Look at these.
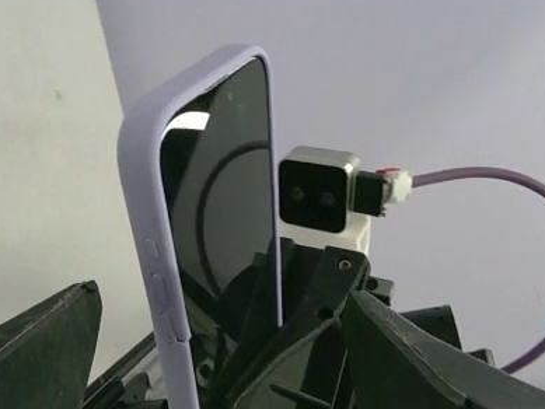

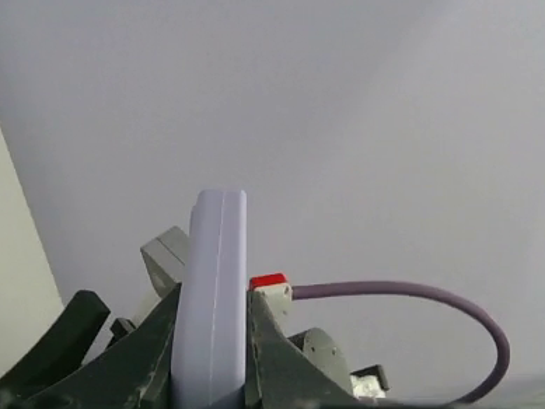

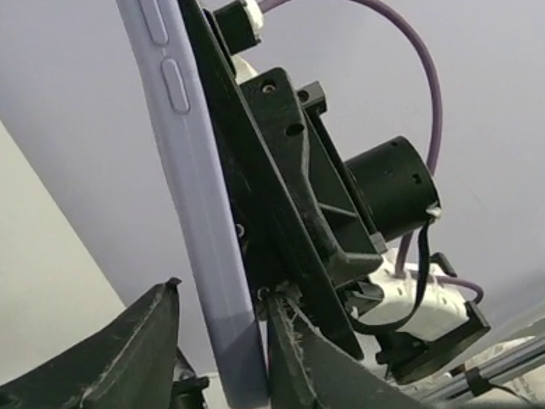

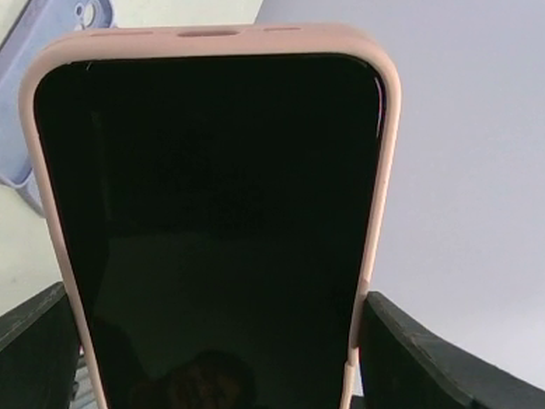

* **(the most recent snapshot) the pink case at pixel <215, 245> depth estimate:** 0.13 meters
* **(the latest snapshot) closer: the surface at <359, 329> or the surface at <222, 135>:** The surface at <222, 135>
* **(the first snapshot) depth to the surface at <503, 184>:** 0.84 meters
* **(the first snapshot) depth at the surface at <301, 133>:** 0.85 meters
